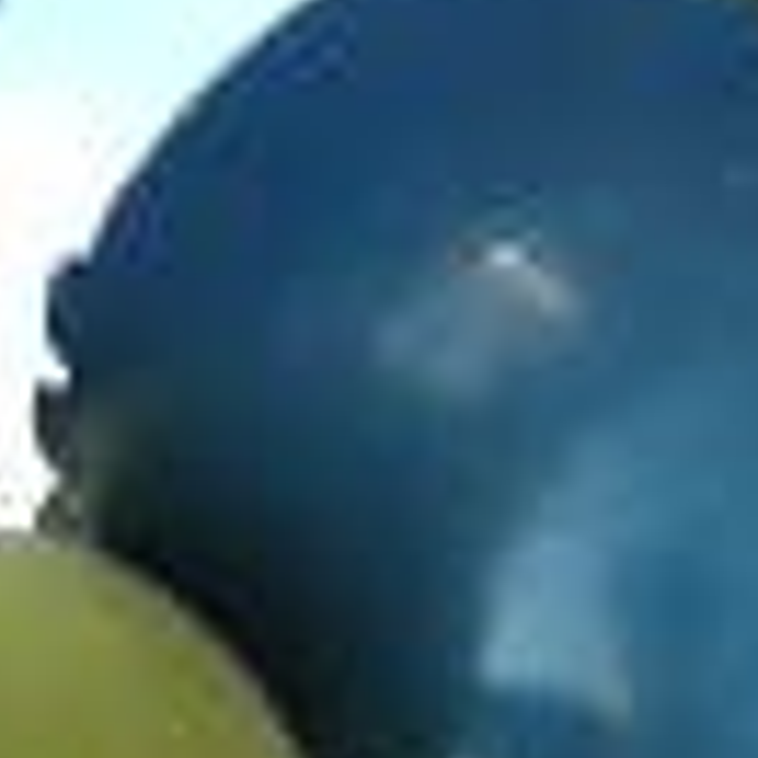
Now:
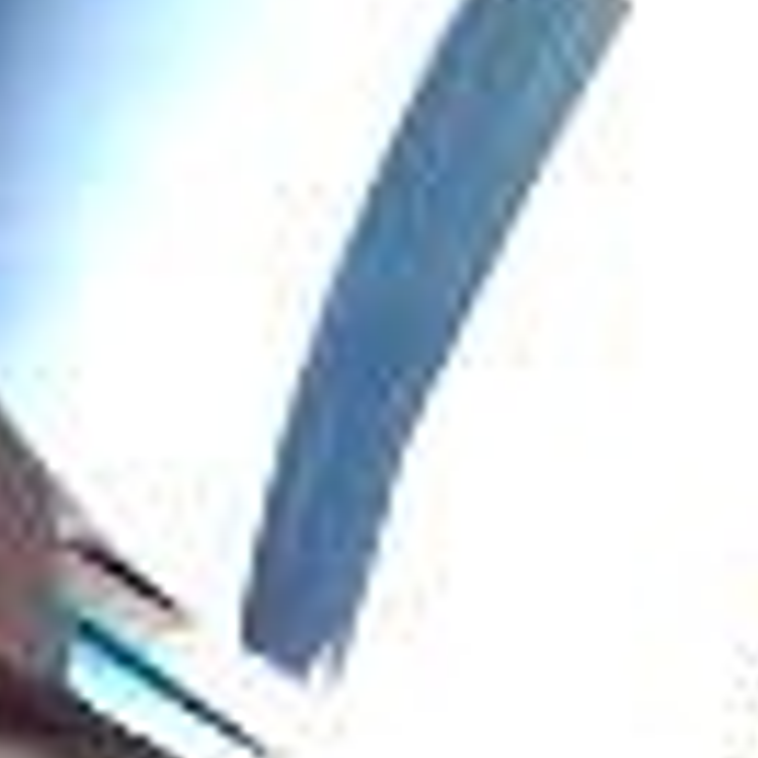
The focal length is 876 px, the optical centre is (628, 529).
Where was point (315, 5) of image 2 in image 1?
out of view
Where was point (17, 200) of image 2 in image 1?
out of view
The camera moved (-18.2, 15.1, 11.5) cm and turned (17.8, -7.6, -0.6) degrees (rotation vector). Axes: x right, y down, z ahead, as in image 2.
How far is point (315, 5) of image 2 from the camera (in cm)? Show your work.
In image 1: out of view, so can't triangulate
Depth ~ 16.2 cm
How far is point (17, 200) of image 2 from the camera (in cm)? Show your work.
In image 1: out of view, so can't triangulate
Depth ~ 24.0 cm
